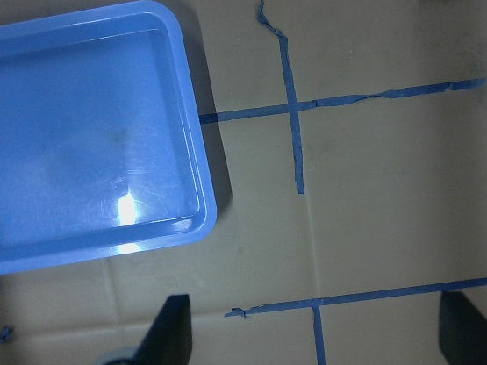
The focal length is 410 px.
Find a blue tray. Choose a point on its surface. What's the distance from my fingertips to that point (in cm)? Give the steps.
Where the fingertips would meet: at (312, 301), depth ≈ 16.0 cm
Blue tray: at (103, 168), depth ≈ 47.6 cm
Forward = object depth - fingertip depth = 47.6 - 16.0 = 31.6 cm
Right of the fingertips ≈ -22.0 cm
Down from the fingertips ≈ -4.2 cm
Straight-line distance = √(forward² + right² + down²) = √(31.6² + (-22.0)² + (-4.2)²) = 38.7 cm
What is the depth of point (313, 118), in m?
0.467
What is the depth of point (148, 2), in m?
0.418
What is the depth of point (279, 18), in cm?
45.0
